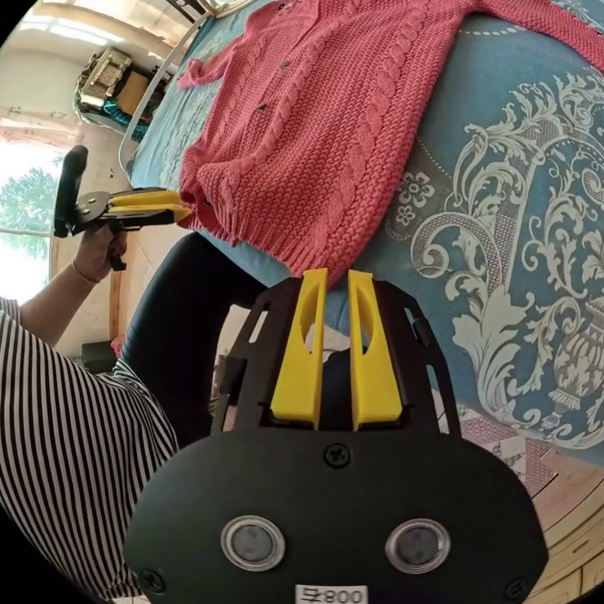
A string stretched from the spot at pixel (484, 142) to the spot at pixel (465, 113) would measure 3.7 centimeters.
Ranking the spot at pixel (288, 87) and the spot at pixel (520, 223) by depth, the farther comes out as the spot at pixel (288, 87).
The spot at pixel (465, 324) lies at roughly 14.0 centimeters from the camera.
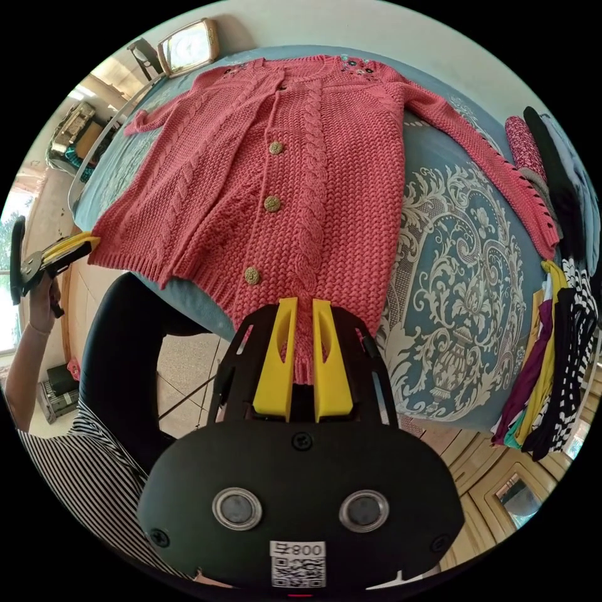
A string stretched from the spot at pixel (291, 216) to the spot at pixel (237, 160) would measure 12.5 centimeters.
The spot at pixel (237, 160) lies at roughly 17.3 centimeters from the camera.
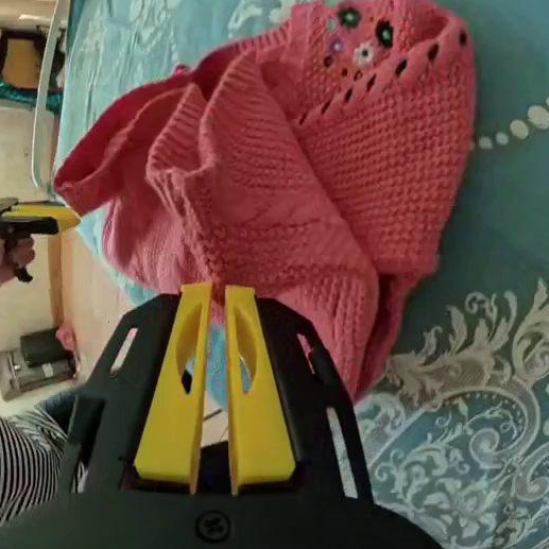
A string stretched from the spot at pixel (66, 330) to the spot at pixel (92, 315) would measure 88.0 centimeters.
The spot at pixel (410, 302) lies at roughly 22.2 centimeters from the camera.
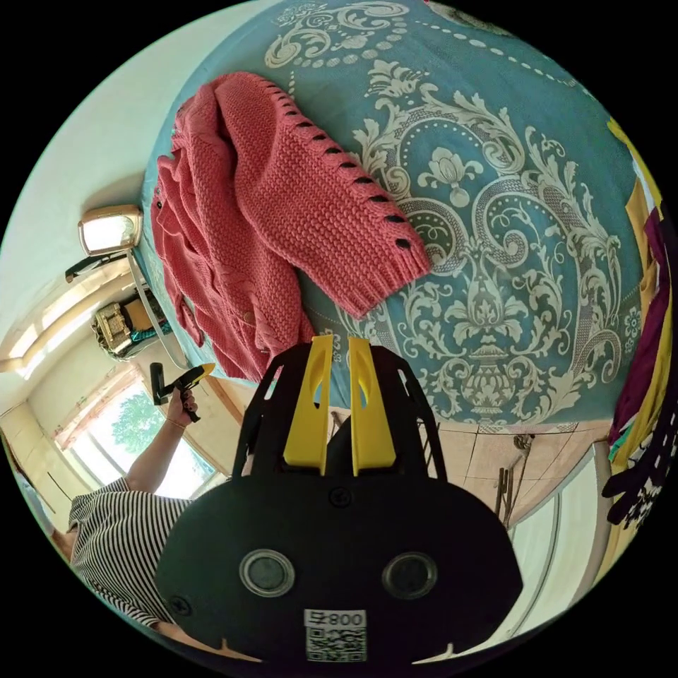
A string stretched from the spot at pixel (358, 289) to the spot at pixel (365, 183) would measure 9.9 centimeters.
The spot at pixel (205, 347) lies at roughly 60.3 centimeters from the camera.
